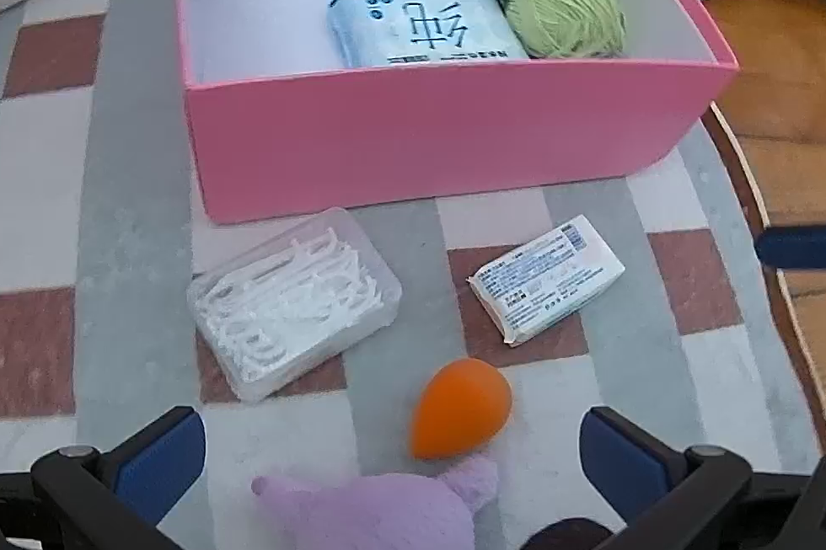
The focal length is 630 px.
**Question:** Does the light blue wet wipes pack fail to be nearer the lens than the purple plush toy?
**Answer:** yes

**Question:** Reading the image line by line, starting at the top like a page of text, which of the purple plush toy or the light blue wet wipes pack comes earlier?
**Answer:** the light blue wet wipes pack

